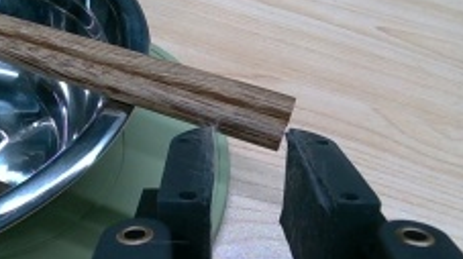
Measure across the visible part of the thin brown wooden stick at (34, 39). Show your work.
Real size ≈ 1.0 cm
Edge pixels: (26, 66), (39, 25)
Size in pixels = √((39 − 26)² + (66 − 25)²) = 43 px
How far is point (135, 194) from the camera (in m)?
0.15
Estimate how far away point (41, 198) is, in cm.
9.5
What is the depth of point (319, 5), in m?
0.24
